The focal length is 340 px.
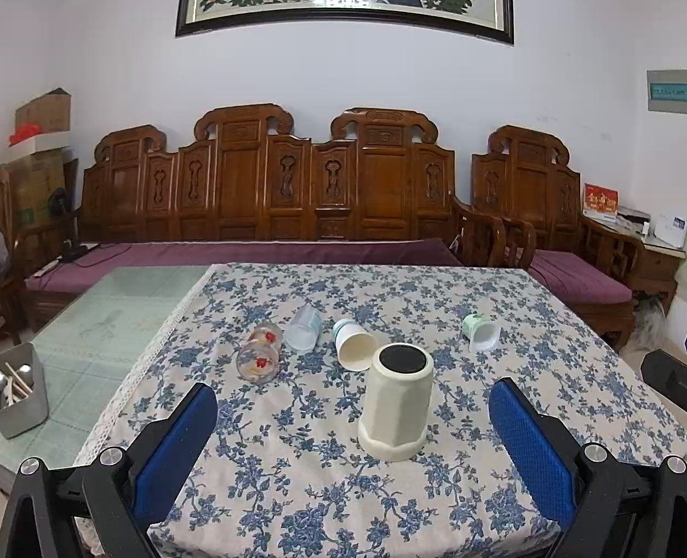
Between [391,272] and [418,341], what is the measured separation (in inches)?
13.87

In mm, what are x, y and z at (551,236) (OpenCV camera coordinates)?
(1141, -240, 1587)

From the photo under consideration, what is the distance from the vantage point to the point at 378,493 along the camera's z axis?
1.092 feet

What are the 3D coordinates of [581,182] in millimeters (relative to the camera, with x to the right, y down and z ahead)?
(1395, -582, 1565)

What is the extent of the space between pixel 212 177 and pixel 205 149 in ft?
0.529

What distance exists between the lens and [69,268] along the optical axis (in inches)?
48.49

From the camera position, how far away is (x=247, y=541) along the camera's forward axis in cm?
26.4

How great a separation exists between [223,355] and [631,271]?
5.477 ft

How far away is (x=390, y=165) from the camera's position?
1.563 m

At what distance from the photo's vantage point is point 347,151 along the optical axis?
1.553 metres

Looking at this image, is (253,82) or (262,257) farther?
(253,82)

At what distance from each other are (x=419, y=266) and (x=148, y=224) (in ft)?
4.757

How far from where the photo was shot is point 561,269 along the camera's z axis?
1.277 m

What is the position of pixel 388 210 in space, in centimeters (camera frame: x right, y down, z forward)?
(21.4, -33.1, 159.6)

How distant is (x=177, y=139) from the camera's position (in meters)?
1.560

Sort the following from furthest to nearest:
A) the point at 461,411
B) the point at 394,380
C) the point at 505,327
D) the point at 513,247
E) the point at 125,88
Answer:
the point at 125,88, the point at 513,247, the point at 505,327, the point at 461,411, the point at 394,380

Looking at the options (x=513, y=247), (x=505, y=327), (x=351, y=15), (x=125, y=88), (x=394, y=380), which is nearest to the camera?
(x=394, y=380)

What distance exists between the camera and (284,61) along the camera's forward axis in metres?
1.425

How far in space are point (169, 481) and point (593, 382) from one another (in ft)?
2.223

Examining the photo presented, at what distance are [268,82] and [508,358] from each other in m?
1.608

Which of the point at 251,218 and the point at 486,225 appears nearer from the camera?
the point at 486,225

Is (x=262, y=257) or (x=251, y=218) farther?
(x=251, y=218)

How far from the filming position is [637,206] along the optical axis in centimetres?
157.5
